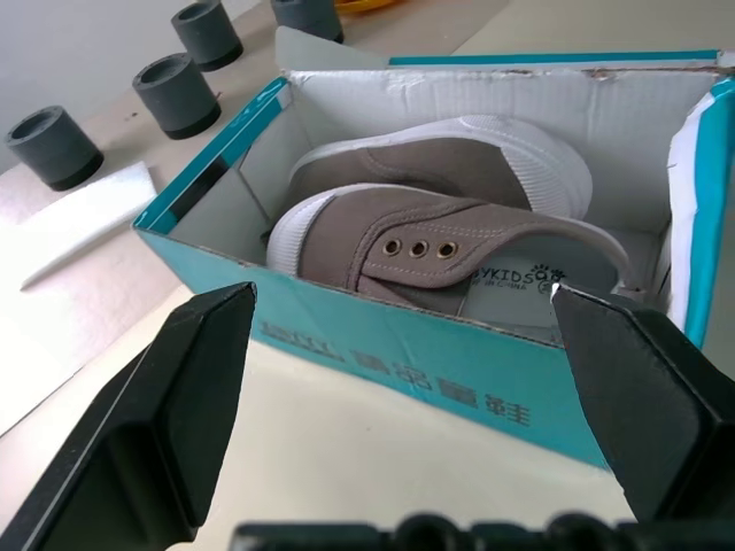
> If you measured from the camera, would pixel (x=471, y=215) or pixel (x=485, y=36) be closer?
pixel (x=471, y=215)
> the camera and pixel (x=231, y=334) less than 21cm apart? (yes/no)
yes
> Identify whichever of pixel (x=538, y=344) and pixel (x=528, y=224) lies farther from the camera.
pixel (x=528, y=224)
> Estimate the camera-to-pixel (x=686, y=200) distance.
about 14.1cm
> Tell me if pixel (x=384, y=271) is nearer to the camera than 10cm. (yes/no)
no
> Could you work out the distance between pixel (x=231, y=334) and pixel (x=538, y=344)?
about 7.8cm
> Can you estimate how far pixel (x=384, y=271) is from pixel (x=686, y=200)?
about 10.8cm
